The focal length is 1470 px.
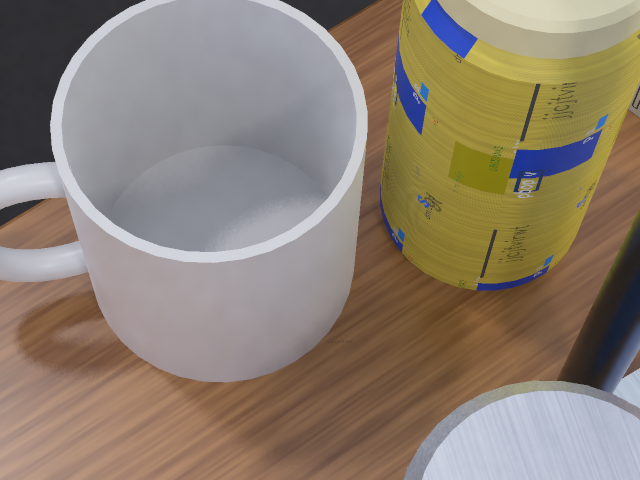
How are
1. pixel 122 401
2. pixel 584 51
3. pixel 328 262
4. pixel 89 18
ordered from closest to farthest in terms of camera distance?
pixel 584 51, pixel 328 262, pixel 122 401, pixel 89 18

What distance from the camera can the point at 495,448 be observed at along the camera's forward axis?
33.7 cm

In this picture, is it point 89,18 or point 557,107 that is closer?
point 557,107

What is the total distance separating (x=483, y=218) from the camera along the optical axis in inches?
16.63

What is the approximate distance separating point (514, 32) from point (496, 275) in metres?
0.129

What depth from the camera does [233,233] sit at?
47.7cm

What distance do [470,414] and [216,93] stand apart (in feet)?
0.533

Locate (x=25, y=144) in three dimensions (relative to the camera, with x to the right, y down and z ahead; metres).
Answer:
(-0.201, -0.065, 1.002)

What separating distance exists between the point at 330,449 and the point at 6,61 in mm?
533

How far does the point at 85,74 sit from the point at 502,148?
0.118m

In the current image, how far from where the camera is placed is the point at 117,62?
42.2 cm

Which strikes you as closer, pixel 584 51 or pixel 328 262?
pixel 584 51

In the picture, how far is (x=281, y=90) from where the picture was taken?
1.476 feet

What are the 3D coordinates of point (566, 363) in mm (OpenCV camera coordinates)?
(70, 35, 418)

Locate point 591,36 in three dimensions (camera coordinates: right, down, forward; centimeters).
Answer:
(6.3, -4.7, 34.2)

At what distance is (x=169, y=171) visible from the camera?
0.486 m

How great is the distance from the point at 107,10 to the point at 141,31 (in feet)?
1.750

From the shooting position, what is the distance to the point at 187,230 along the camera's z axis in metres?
0.477

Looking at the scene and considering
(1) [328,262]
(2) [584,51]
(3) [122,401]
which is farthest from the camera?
(3) [122,401]

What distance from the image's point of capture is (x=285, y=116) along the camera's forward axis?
18.21 inches

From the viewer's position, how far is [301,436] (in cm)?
45.2

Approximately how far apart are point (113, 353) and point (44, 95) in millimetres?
537

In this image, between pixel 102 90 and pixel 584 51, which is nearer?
pixel 584 51
